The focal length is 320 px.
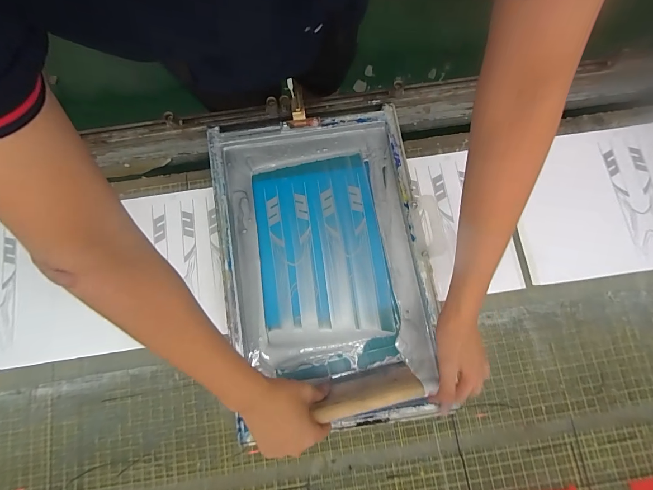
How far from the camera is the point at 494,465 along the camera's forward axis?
584 millimetres

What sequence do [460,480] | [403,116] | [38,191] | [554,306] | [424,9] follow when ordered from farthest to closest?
[424,9] > [403,116] > [554,306] > [460,480] > [38,191]

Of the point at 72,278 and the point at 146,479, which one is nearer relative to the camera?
the point at 72,278

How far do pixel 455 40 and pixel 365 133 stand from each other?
1.264 metres

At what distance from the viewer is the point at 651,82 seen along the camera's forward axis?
688 millimetres

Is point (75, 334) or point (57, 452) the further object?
point (75, 334)

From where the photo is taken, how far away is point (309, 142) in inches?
27.30

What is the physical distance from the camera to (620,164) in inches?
27.81

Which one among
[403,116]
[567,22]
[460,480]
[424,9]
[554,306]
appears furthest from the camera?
[424,9]

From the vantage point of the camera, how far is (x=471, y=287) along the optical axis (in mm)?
426

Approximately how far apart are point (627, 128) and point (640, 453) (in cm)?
65.5

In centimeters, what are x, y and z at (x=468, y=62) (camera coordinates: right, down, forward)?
(69.3, -89.3, 157.0)

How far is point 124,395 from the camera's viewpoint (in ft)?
2.007

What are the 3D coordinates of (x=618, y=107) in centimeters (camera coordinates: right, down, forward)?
(66.0, -31.1, 72.7)

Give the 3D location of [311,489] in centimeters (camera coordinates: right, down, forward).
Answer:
(-2.7, 43.9, 57.6)

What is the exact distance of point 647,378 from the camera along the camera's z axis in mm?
614

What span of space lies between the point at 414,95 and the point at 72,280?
0.687 meters

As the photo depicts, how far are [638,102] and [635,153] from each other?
10.8cm

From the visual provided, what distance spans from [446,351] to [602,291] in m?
0.446

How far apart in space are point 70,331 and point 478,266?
2.840ft

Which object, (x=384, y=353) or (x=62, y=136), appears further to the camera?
(x=384, y=353)

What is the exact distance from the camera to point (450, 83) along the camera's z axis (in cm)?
69.3

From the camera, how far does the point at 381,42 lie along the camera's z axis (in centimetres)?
159.7
